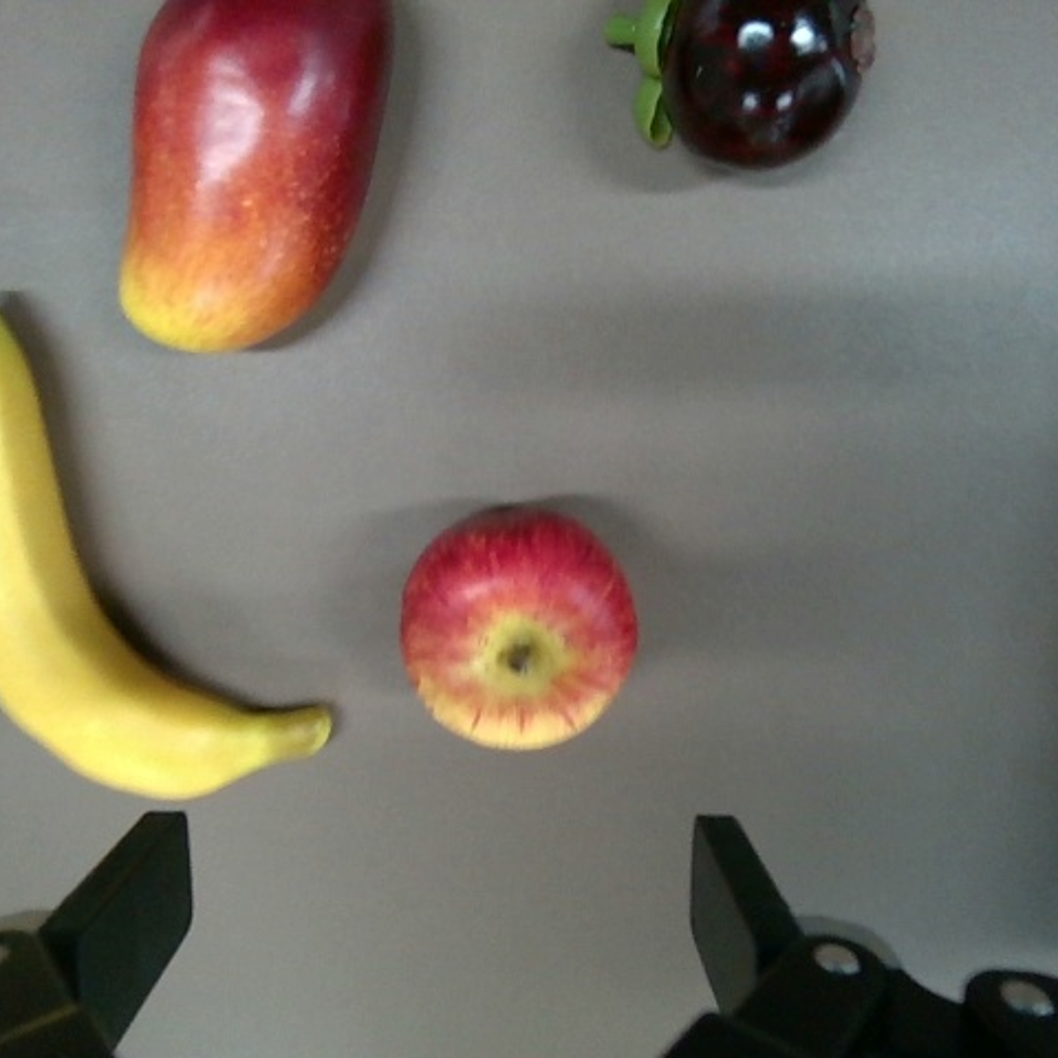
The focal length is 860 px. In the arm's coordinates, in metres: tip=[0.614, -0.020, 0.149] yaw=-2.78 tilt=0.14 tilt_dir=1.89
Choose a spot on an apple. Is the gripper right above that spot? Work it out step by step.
Apple: pixel (521, 629)
Going straight down, the gripper lands at: (461, 678)
Gap right in the image ≈ 0.018 m
Gap up in the image ≈ 0.014 m
Image right, in the arm's axes = (cos(yaw), sin(yaw)) = (cos(-2.78), sin(-2.78)) = (-0.935, -0.354)
Image up, in the arm's axes = (-sin(yaw), cos(yaw)) = (0.354, -0.935)
Move = gap right × image right + gap up × image up = 0.018 × (-0.935, -0.354) + 0.014 × (0.354, -0.935) = (-0.012, -0.019) m
Goal = tip + move = (0.614, -0.020) + (-0.012, -0.019) = (0.602, -0.039) m
Length of the move = √((-0.012)² + (-0.019)²) = 0.022 m
Lined up (within 0.02 m)? 0.022 ≥ 0.02, so no
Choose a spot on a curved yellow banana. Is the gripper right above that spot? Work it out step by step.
Curved yellow banana: pixel (25, 594)
Going straight down, the gripper lands at: (461, 678)
Gap right in the image ≈ -0.143 m
Gap up in the image ≈ 0.021 m
Image right, in the arm's axes = (cos(yaw), sin(yaw)) = (cos(-2.78), sin(-2.78)) = (-0.935, -0.354)
Image up, in the arm's axes = (-sin(yaw), cos(yaw)) = (0.354, -0.935)
Move = gap right × image right + gap up × image up = -0.143 × (-0.935, -0.354) + 0.021 × (0.354, -0.935) = (0.141, 0.031) m
Goal = tip + move = (0.614, -0.020) + (0.141, 0.031) = (0.755, 0.011) m
Length of the move = √(0.141² + 0.031²) = 0.144 m
Lined up (within 0.02 m)? 0.144 ≥ 0.02, so no
